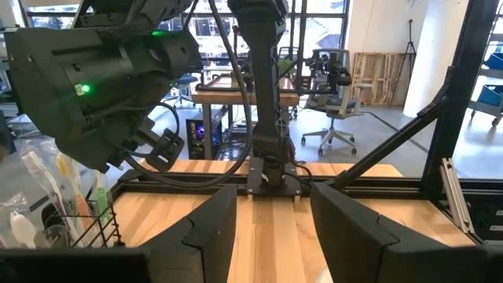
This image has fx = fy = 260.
Q1. If I'm looking through this camera, how far away is the toothbrush at x=37, y=169?
A1. 35.3 centimetres

Q2. Figure out whether the toothbrush at x=37, y=169 lies left or right of the hand.
A2. left

